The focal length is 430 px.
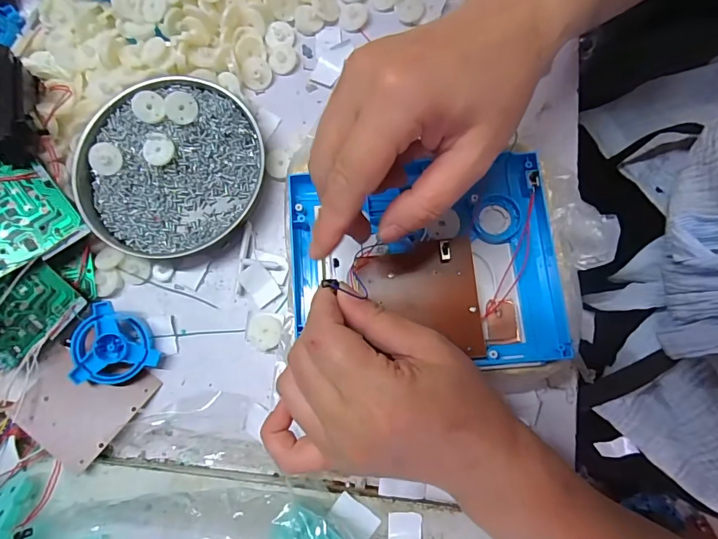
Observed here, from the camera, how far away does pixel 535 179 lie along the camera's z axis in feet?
0.895

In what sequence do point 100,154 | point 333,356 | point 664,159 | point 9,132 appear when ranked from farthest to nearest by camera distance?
point 664,159
point 100,154
point 9,132
point 333,356

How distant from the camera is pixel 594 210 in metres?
0.272

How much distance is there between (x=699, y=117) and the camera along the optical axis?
1.207 feet

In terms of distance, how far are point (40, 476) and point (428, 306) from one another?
0.283 m

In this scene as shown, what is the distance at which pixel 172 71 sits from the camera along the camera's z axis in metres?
0.324

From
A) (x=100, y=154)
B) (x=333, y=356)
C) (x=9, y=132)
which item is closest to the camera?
(x=333, y=356)

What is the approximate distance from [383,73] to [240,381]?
225 millimetres

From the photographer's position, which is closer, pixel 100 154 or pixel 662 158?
pixel 100 154

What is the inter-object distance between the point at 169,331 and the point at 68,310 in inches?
2.67

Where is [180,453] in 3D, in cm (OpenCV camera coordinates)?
(-12.3, 12.7, 29.6)

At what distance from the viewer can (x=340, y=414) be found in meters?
0.188

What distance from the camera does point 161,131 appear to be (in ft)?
1.061

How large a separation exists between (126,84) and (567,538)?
1.308 feet

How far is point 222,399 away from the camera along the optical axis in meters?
0.300

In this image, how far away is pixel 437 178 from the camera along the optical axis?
0.194 meters

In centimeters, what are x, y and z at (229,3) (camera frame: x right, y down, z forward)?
(-10.1, -20.7, 33.4)

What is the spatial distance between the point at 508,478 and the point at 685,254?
0.153m

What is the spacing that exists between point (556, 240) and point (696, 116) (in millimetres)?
222

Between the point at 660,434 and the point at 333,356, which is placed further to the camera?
the point at 660,434

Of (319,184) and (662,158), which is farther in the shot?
(662,158)

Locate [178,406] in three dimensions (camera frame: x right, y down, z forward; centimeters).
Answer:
(-12.6, 9.5, 29.9)

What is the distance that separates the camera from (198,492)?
28.0 cm
